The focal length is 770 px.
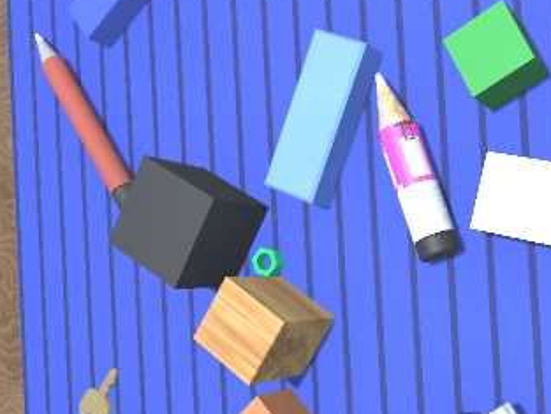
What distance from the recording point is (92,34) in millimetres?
440

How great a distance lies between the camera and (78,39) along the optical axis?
470 mm

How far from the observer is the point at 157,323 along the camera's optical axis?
424 mm

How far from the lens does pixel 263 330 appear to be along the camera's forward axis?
0.331 meters

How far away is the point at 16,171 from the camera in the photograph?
0.489 m

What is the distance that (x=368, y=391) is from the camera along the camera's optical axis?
35.4 cm

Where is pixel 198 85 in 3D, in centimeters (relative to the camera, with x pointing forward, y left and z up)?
(42.1, 4.0, 6.4)

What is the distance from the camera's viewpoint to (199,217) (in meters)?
0.355

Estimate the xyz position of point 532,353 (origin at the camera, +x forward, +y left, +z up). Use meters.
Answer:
(0.315, -0.109, -0.062)

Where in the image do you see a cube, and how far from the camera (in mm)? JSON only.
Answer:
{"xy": [495, 57], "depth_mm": 308}

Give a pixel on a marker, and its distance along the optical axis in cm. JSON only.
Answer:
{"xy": [414, 178], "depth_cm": 33.2}

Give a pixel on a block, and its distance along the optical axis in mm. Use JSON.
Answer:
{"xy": [323, 117], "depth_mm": 357}

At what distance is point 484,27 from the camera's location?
1.020 feet
